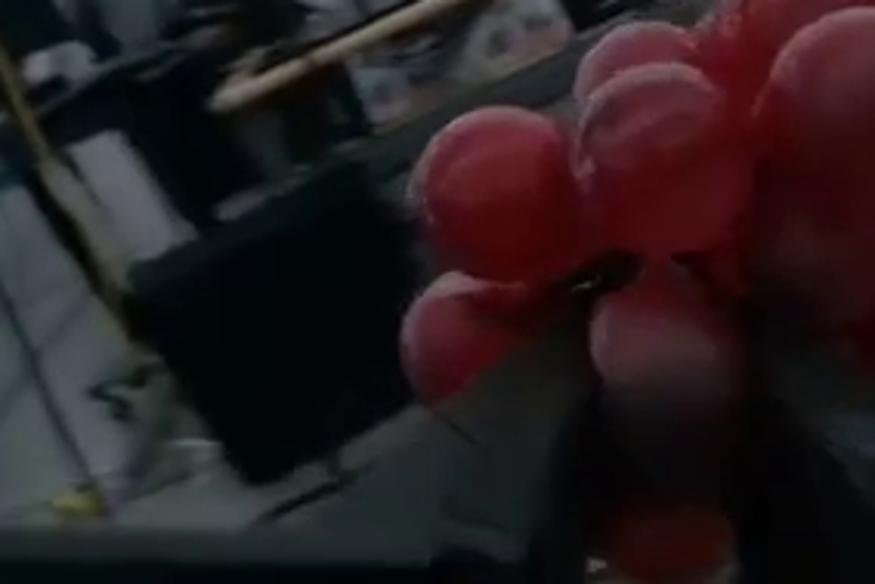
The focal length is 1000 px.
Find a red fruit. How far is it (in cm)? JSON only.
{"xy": [666, 140], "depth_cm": 9.5}
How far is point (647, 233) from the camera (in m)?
0.098
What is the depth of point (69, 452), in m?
3.049
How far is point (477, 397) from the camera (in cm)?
7.7
